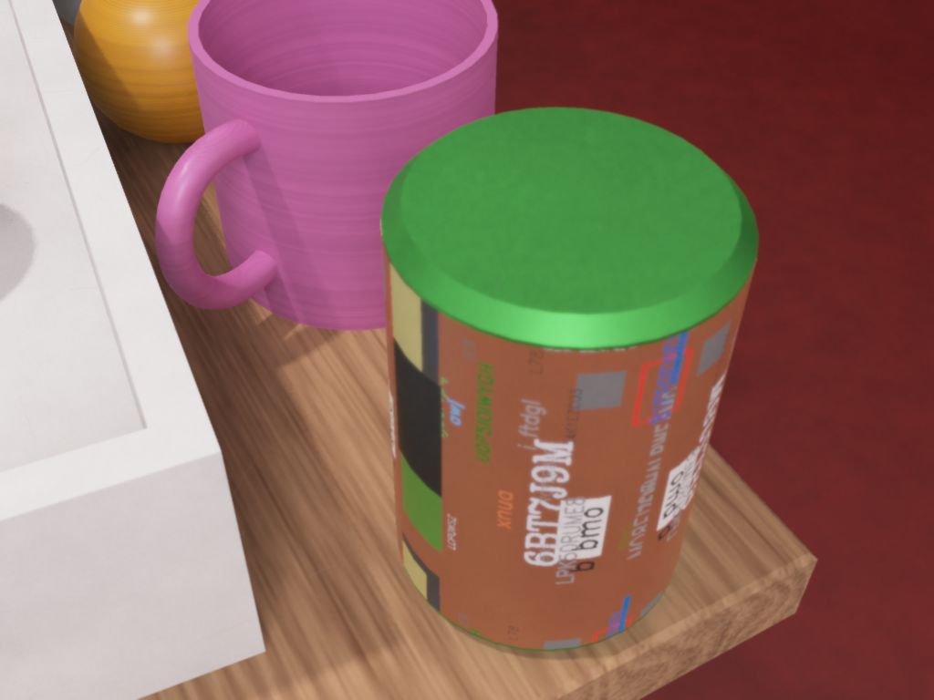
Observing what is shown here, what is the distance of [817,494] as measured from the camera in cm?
126.1

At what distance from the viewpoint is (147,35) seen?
1.211ft

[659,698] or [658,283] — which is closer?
[658,283]

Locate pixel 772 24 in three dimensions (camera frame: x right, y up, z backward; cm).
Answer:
(57.4, 61.3, -205.2)

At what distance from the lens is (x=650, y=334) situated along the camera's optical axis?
191mm

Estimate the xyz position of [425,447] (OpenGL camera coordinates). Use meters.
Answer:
(-0.009, -0.020, -0.227)

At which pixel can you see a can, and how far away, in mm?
[555, 365], 192 mm

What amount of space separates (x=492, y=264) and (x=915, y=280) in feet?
4.84

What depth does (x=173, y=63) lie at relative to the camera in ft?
1.22

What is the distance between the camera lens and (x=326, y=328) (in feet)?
1.13

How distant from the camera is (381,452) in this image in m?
0.31

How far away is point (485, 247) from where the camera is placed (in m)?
0.20

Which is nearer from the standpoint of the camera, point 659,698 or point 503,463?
point 503,463

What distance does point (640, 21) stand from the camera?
6.734 feet

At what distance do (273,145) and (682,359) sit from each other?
14.9 cm

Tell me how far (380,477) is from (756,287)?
4.241 feet

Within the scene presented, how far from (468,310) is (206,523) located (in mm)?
75

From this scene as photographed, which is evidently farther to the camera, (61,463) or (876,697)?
(876,697)
